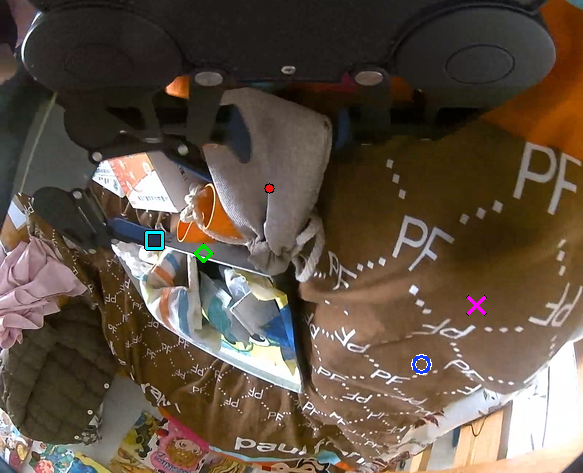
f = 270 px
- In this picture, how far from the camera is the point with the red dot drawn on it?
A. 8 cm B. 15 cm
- B
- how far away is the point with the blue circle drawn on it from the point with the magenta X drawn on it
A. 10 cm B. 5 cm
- A
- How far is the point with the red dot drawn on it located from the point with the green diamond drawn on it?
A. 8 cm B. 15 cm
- B
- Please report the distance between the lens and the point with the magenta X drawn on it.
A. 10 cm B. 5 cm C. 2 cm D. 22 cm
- A
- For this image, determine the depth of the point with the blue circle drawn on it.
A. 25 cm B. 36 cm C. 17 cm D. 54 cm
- C
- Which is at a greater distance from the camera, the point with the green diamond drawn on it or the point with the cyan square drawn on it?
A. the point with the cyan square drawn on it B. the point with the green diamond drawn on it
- B
